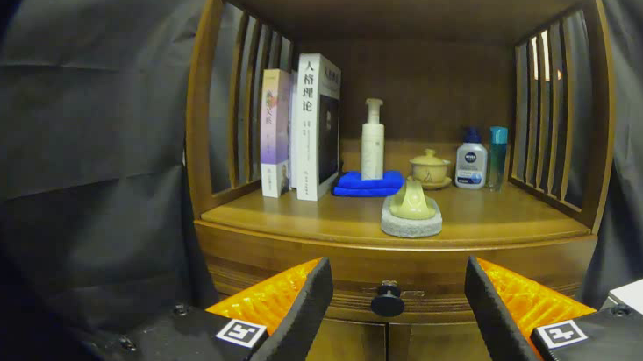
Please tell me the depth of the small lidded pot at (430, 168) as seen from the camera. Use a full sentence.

The small lidded pot at (430, 168) has a depth from the camera of 49.7 centimetres.

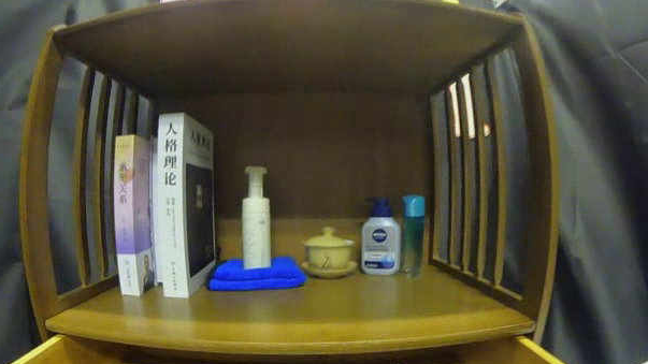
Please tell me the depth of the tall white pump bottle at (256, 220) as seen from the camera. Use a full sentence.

The tall white pump bottle at (256, 220) has a depth from the camera of 52.0 centimetres.

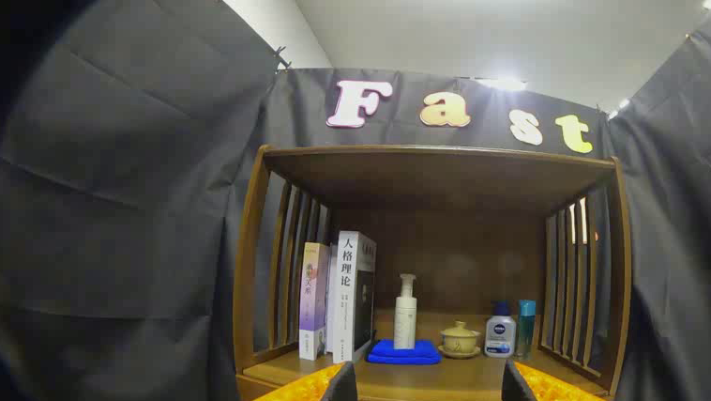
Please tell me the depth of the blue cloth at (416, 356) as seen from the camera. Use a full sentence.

The blue cloth at (416, 356) has a depth from the camera of 47.2 centimetres.

